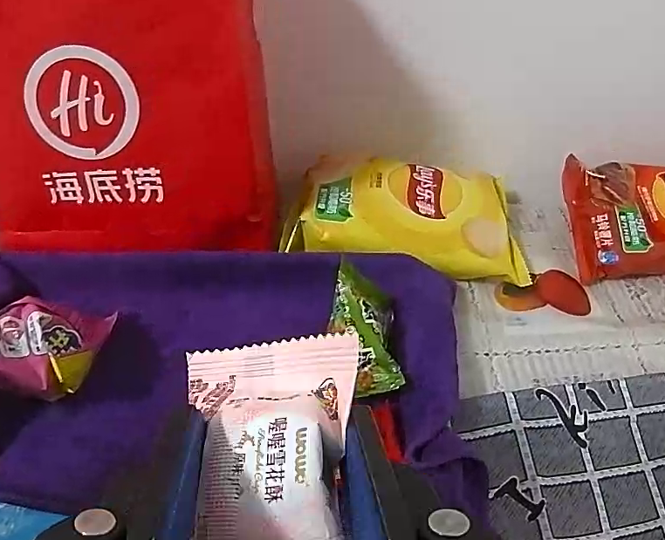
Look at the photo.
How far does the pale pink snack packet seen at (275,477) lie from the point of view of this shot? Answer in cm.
Close to 10.2 cm.
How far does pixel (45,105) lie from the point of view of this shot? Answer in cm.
Close to 30.7 cm.
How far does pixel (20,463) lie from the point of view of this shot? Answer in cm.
Close to 27.2 cm.
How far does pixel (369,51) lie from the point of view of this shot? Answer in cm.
Close to 41.8 cm.
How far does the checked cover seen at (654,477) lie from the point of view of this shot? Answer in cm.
Close to 27.2 cm.
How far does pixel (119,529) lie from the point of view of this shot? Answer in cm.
Close to 7.2 cm.
